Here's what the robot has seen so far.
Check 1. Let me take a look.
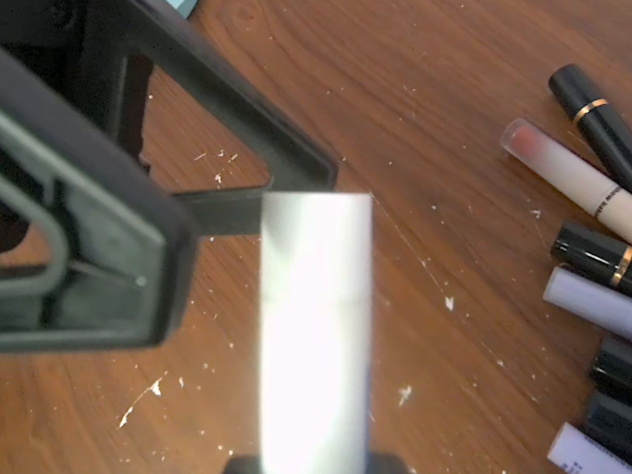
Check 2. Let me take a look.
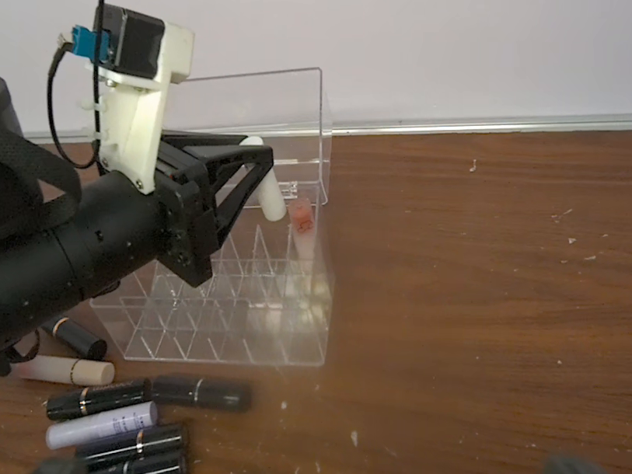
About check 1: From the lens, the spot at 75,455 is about 30.1cm away.
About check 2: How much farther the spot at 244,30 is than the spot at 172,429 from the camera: 18.9cm.
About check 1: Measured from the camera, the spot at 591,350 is 27.0cm away.
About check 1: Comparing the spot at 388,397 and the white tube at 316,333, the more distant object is the spot at 388,397.
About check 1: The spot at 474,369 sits 27.7cm from the camera.
